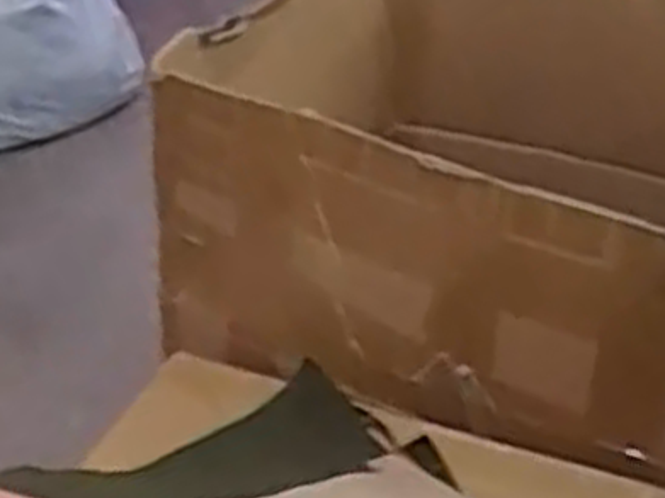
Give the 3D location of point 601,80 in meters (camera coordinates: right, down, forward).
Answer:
(0.287, -0.179, 1.374)

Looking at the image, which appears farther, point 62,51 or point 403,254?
point 62,51

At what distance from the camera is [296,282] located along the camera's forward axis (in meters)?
1.028

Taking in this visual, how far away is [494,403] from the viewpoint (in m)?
0.941

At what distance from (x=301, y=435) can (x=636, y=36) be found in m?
0.632

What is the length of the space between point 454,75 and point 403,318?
0.522m

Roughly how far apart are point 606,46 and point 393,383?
0.529 metres

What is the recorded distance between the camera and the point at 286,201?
1.021 metres

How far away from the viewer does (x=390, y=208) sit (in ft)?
3.087

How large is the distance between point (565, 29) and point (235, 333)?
0.527 metres

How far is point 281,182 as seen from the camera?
3.354ft

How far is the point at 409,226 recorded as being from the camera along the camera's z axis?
3.048ft

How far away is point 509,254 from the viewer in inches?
34.56

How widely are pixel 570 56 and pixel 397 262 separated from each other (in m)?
0.520

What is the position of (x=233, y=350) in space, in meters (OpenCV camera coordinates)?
(-0.084, 0.087, 1.080)

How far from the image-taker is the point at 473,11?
135.9cm

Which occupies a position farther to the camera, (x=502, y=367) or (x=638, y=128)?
(x=638, y=128)

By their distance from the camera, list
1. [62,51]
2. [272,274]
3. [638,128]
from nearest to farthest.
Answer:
[272,274] < [638,128] < [62,51]

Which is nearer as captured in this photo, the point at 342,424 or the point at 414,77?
the point at 342,424

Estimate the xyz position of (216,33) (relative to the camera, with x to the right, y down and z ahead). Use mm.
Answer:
(-106, -198, 1182)

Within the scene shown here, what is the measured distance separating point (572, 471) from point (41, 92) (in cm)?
199.4

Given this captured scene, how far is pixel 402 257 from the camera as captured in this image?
0.938 meters

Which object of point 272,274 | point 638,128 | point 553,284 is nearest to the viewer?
point 553,284
